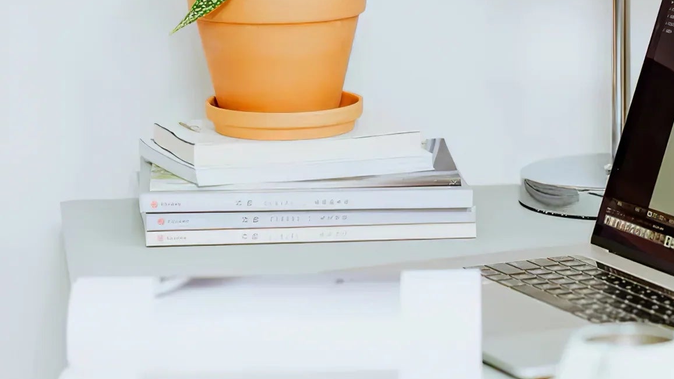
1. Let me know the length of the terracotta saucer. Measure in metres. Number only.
0.12
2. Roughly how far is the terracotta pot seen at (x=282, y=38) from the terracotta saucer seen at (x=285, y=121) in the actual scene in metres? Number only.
0.07
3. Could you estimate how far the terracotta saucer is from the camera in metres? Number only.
1.62
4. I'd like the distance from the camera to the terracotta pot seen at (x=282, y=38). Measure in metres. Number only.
1.61
